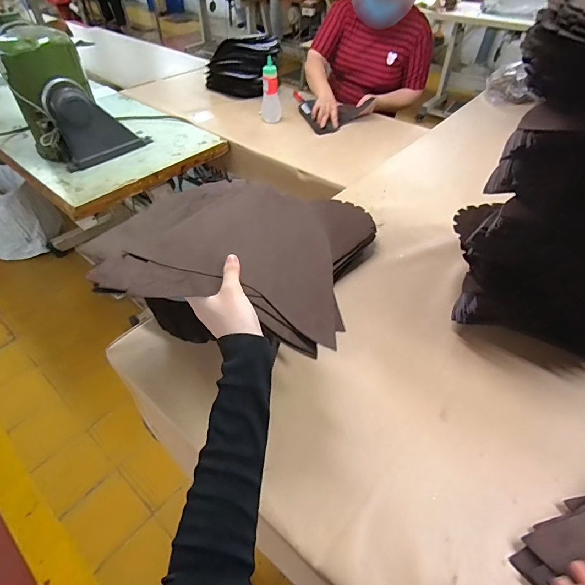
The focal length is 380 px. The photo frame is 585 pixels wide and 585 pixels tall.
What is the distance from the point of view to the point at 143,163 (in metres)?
1.092

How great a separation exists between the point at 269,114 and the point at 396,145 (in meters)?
0.449

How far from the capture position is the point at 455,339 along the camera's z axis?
25.14 inches

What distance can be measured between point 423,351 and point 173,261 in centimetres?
42.1

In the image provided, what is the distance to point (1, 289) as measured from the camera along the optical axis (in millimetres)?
1635

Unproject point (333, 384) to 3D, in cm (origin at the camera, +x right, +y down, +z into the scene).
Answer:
(6.3, 14.2, 58.0)

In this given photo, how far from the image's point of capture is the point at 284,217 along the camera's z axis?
531 mm

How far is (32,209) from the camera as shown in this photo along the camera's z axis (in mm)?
1654

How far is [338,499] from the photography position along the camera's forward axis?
1.538 feet

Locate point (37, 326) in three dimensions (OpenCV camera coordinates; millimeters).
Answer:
(-1002, 132, 1486)

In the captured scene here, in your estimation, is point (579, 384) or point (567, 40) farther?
point (579, 384)

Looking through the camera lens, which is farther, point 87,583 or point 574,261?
point 87,583

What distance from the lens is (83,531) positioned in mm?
1051

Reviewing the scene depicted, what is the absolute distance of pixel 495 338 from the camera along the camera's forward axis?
64.2 cm

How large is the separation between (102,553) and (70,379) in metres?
0.588

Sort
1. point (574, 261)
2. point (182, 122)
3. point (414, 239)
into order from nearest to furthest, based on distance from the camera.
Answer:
point (574, 261), point (414, 239), point (182, 122)

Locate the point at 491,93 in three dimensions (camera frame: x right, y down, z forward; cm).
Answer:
(71.4, -71.6, 136.7)

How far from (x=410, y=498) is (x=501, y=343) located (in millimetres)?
312

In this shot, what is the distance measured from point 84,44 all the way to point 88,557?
2.248m

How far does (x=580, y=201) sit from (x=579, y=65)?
0.527ft

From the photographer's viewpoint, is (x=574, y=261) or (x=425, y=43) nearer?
(x=574, y=261)

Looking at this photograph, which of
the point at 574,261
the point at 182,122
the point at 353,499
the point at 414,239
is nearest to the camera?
the point at 353,499

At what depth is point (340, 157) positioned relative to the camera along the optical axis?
3.813 feet
